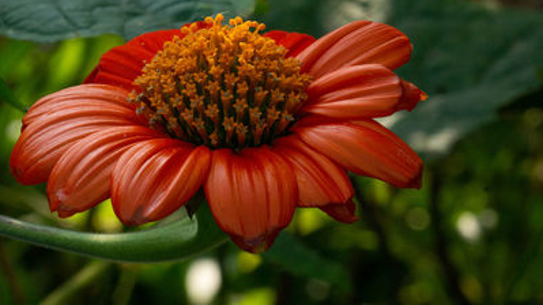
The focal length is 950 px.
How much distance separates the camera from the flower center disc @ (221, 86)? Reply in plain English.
About 16.5 centimetres.
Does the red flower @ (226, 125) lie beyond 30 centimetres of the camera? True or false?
false
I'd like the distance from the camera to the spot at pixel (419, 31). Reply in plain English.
The camera is 27.9 centimetres from the spot at pixel (419, 31).
